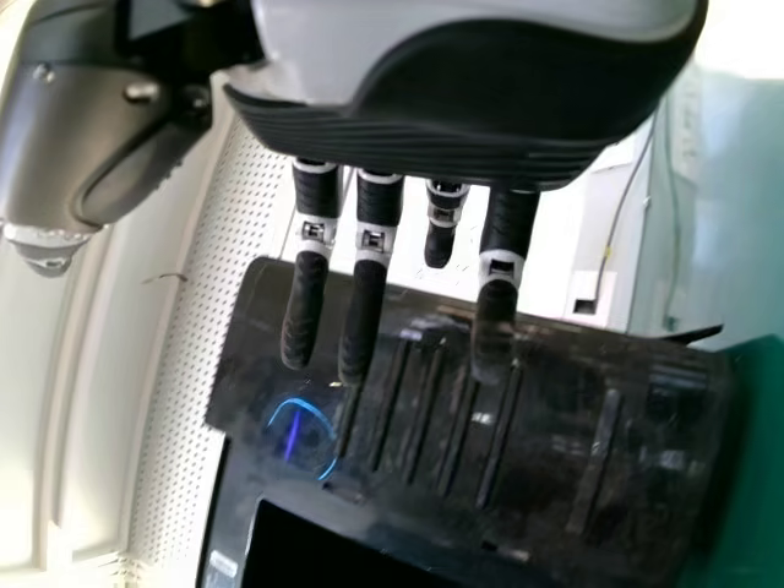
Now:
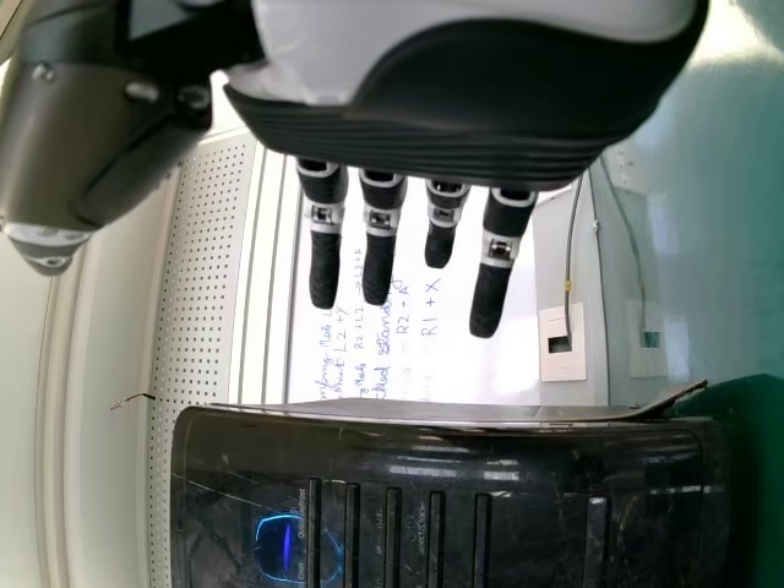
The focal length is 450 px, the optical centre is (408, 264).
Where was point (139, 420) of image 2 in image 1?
[167, 297]
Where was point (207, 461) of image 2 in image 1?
[272, 301]
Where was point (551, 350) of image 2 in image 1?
[576, 311]
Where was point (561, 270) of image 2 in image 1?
[603, 237]
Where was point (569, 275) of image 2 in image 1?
[609, 243]
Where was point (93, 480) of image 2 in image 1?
[111, 347]
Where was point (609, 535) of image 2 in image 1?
[617, 428]
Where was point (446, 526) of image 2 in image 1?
[480, 387]
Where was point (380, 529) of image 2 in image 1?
[421, 381]
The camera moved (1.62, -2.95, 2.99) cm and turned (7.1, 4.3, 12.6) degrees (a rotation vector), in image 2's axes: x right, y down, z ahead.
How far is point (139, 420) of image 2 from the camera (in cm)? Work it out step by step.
Same point in image 1: (167, 297)
Lens distortion: too large to triangulate
Depth ≈ 89.9 cm
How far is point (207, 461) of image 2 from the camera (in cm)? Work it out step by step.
Same point in image 1: (272, 301)
Lens distortion: too large to triangulate
Depth ≈ 18.5 cm
